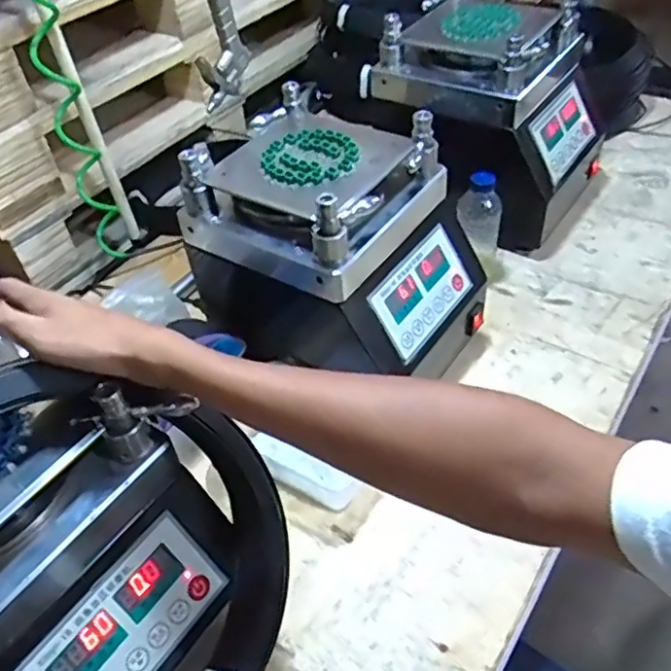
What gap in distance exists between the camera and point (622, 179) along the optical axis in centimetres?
112.5

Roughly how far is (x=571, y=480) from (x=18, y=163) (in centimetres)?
92.2

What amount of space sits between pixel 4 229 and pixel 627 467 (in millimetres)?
943

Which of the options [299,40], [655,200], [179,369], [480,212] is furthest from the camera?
[299,40]

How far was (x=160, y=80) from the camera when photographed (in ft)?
4.18

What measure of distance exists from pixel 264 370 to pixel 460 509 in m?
0.14

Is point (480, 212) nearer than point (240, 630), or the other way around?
point (240, 630)

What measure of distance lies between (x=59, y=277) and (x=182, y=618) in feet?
2.45

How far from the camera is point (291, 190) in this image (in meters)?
0.65

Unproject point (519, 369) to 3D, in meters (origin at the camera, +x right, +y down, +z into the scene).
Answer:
(0.236, 0.043, 0.830)

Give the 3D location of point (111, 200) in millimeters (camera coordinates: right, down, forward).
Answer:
(-368, -221, 1045)

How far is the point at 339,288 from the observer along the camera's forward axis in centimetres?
62.4

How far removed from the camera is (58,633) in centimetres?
43.6

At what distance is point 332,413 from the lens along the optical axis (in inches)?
14.67

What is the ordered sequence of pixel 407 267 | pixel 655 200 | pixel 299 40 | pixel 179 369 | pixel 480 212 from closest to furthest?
pixel 179 369, pixel 407 267, pixel 480 212, pixel 655 200, pixel 299 40

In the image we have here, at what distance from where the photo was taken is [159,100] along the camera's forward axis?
1.31 meters

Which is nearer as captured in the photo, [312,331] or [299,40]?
[312,331]

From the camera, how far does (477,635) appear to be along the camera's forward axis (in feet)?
1.97

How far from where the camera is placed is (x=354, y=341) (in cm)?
66.5

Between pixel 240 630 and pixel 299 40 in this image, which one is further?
pixel 299 40

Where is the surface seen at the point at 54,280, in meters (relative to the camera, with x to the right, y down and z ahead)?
(-0.472, -0.092, 1.064)

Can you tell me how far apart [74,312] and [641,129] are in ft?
3.76

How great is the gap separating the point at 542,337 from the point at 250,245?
16.76 inches
